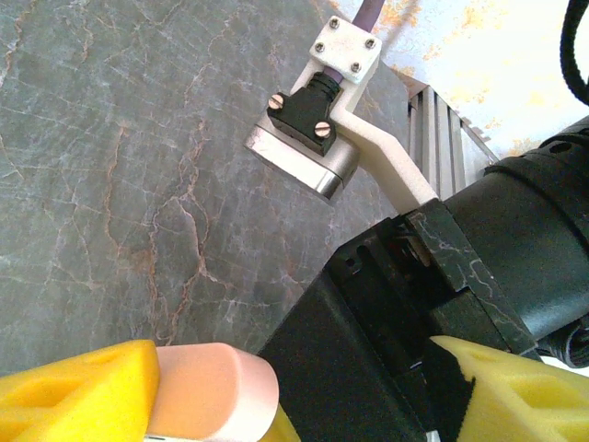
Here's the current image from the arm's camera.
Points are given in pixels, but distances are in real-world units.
need distance the spot at (507, 245) to the spot at (281, 154)
A rough figure will do.
Approximately 8 centimetres.

How far into the scene is the spot at (507, 245), counting from the camera? A rough figure will do.
Approximately 11 centimetres.

What depth does the camera see the spot at (80, 273) at? A rough figure will do.
Approximately 14 centimetres.

What's the z-distance of the spot at (316, 134) from the camera? A rough figure will do.
Approximately 12 centimetres.

Depth to the spot at (355, 192), please. A rough figure will do.
Approximately 28 centimetres.

